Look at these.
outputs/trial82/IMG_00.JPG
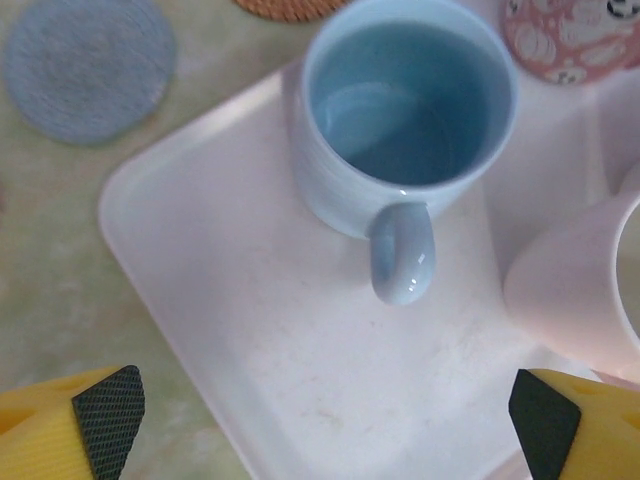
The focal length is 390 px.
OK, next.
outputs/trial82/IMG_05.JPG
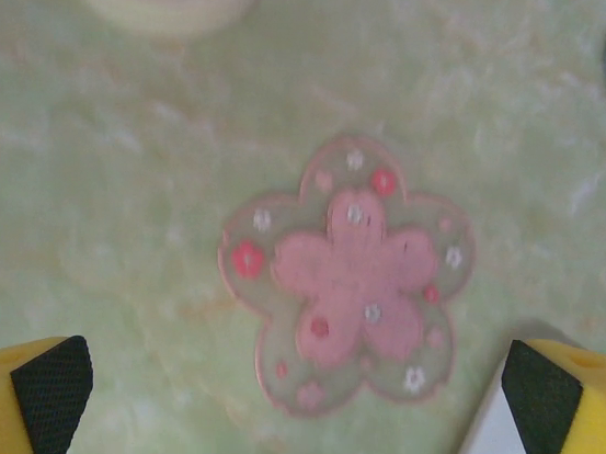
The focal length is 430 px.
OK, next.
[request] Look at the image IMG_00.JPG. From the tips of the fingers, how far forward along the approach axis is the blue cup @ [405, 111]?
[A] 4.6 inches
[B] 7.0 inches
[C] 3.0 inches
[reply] [B]
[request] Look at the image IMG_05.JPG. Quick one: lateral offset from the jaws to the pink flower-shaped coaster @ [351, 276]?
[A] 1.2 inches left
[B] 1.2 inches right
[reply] [B]
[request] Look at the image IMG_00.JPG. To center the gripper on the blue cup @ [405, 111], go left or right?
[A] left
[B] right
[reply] [B]
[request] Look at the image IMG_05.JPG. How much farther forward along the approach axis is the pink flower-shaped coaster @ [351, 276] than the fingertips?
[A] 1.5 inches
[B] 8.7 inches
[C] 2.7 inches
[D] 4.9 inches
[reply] [D]
